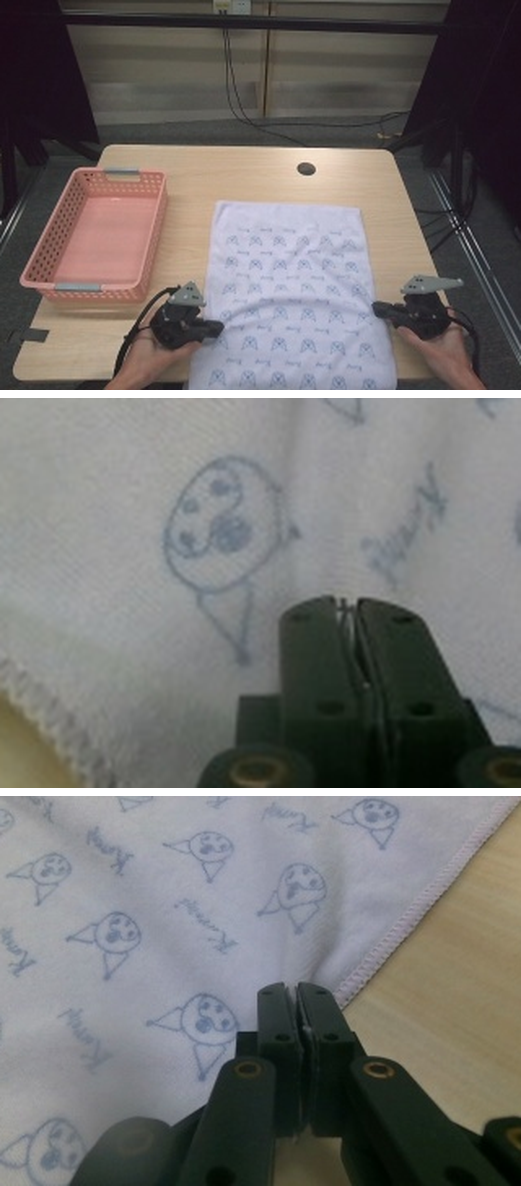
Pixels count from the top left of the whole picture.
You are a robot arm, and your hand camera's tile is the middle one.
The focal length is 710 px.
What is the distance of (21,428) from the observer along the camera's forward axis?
0.420 feet

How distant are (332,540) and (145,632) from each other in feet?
0.143

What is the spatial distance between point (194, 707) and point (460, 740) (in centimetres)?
4.7

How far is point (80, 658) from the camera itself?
4.17 inches

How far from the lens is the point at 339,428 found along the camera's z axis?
15.5 cm

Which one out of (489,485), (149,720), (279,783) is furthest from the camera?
(489,485)

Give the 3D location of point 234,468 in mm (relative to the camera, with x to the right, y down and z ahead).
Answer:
(-5, -23, 131)

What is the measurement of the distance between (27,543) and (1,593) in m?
0.011

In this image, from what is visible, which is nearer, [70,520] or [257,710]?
[257,710]

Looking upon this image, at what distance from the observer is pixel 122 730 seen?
0.102m

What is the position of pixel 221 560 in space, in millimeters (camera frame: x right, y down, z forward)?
(-7, -6, 123)

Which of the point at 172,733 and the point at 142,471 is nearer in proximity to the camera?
the point at 172,733

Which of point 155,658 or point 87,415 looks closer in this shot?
point 155,658

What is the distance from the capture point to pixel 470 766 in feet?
0.234

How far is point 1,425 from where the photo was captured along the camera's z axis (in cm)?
12.7

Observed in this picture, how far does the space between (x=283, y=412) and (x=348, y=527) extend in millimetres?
28

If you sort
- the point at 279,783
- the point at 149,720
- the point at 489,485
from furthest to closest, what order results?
the point at 489,485
the point at 149,720
the point at 279,783

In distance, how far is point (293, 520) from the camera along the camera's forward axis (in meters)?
0.136

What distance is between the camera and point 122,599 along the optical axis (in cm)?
11.5

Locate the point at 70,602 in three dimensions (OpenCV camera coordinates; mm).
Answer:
(-30, 2, 113)

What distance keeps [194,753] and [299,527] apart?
0.161 feet

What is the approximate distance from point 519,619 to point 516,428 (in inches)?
2.01

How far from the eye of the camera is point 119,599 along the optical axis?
0.115 m
